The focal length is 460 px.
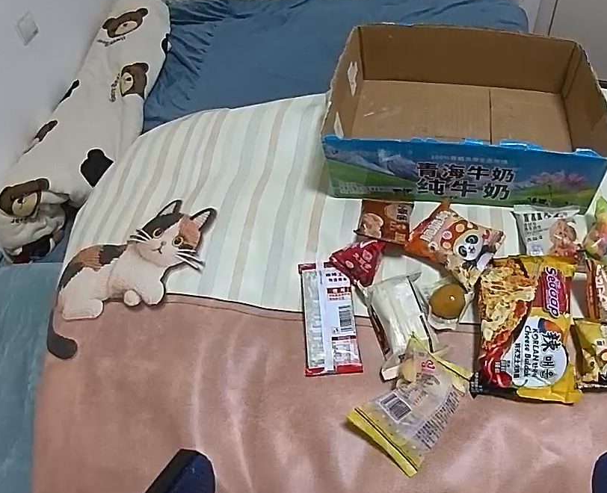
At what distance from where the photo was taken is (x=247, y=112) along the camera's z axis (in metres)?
0.598

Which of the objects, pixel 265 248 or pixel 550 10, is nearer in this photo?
pixel 265 248

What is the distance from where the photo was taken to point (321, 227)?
1.576 feet

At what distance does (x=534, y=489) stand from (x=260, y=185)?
16.56 inches

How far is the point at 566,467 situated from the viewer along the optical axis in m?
0.306

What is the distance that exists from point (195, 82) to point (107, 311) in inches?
39.75

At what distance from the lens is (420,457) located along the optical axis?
13.61 inches

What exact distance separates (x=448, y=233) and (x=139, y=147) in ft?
1.404

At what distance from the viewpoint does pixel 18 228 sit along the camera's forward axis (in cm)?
90.8

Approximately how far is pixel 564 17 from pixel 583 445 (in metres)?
1.870

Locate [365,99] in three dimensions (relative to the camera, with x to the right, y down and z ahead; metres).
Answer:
(0.073, -0.191, 0.573)

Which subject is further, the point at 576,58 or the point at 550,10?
the point at 550,10

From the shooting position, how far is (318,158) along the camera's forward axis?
53.2 cm

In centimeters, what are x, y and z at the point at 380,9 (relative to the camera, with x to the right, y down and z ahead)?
(21.5, -80.9, 139.7)

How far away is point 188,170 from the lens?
0.556 m

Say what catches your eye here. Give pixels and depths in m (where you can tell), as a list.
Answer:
- big yellow noodle packet [527,326]: 0.377 m
- long red-and-white sachet [329,319]: 0.421 m
- clear yellow-edged packet [407,416]
- bed [116,483]: 0.384 m
- open cardboard box [467,110]: 0.535 m

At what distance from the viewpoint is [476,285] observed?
0.410m
